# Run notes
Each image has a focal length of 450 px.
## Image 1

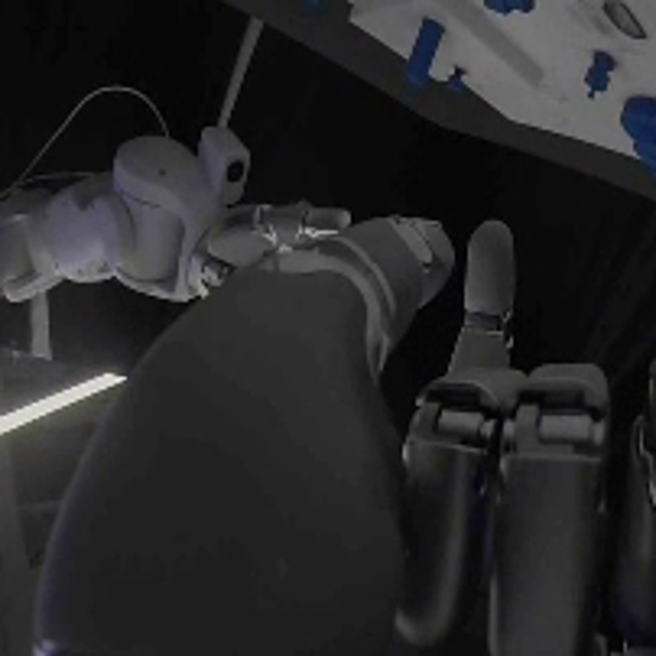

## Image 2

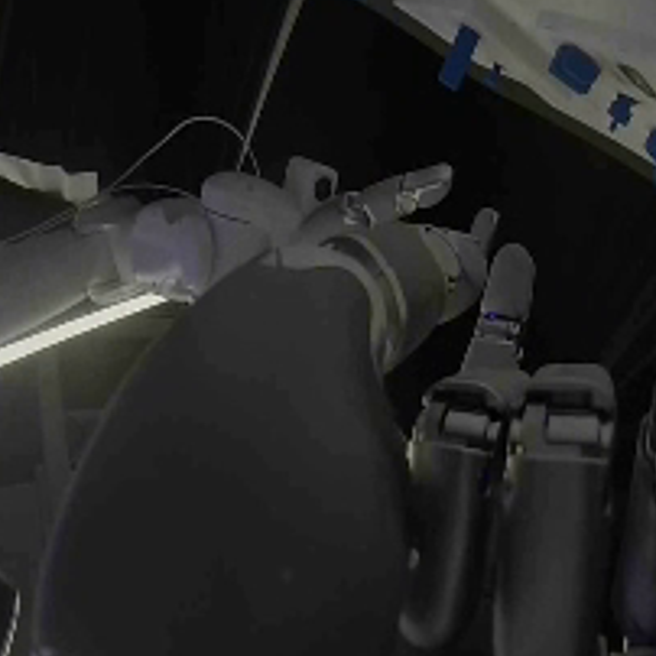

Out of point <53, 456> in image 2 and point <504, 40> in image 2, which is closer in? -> That would be point <504, 40> in image 2.
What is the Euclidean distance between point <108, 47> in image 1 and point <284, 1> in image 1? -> Looks like 94.0 cm.
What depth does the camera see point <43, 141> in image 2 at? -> Approximately 130.5 cm.
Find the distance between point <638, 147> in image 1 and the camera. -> Its depth is about 23.2 cm.
